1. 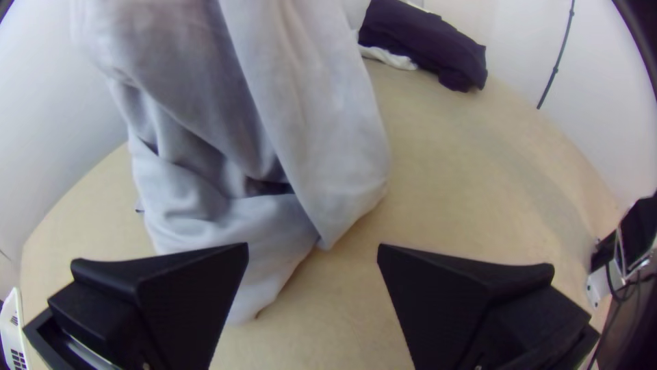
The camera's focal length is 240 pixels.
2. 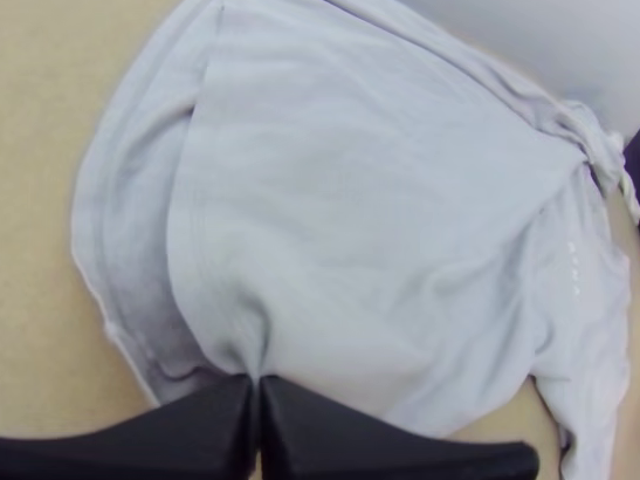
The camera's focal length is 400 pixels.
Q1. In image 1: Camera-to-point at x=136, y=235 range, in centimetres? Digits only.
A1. 22.5

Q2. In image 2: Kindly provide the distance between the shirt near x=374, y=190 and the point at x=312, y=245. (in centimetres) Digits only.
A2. 6.6

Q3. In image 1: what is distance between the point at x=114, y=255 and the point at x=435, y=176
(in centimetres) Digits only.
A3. 39.8

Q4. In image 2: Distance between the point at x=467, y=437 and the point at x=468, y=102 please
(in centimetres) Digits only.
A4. 31.8

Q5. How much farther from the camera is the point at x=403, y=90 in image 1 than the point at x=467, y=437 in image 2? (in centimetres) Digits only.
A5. 9.6

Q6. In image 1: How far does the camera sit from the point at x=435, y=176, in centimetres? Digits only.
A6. 23.6

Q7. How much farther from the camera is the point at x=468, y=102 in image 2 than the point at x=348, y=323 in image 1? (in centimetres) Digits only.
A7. 22.5

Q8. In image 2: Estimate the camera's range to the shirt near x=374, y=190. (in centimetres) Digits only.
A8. 27.1

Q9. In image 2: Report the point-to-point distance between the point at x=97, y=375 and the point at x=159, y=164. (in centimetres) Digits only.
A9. 12.2

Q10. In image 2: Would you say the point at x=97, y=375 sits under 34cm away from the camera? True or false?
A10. true

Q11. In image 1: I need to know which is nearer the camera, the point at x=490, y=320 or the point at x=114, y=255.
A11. point at x=490, y=320

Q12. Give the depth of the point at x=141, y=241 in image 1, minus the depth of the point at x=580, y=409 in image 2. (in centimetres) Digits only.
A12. -8.7

